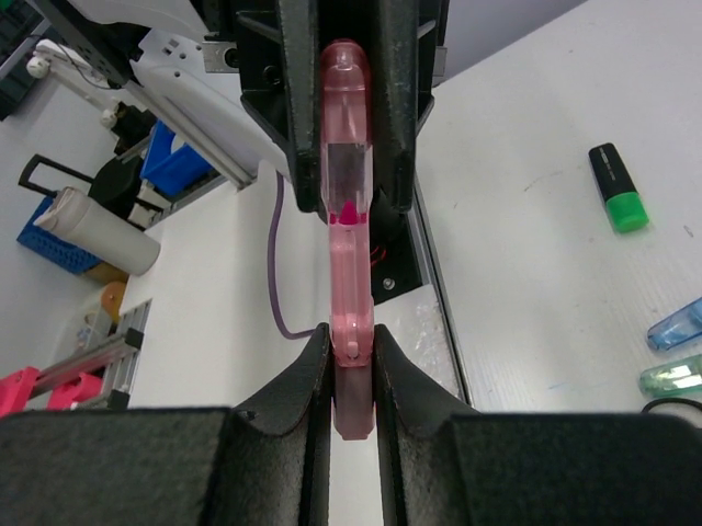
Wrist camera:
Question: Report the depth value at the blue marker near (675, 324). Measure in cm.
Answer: 32.2 centimetres

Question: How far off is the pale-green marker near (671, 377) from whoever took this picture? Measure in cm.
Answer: 30.9 centimetres

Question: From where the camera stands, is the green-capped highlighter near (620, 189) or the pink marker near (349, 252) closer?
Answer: The pink marker

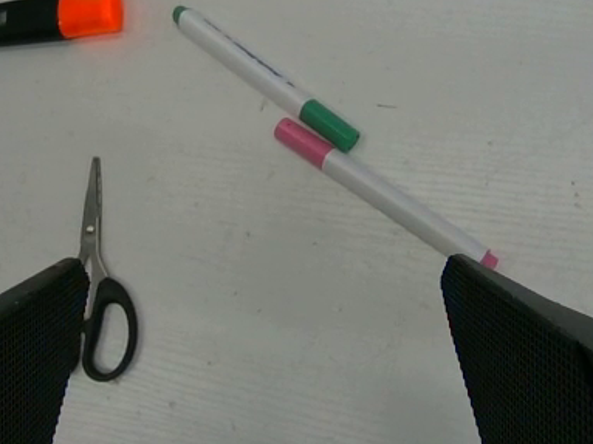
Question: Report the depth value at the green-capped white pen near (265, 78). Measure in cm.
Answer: 31.0 centimetres

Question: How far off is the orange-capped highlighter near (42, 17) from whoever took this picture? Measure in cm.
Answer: 32.7 centimetres

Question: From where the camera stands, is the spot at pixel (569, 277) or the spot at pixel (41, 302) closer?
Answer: The spot at pixel (41, 302)

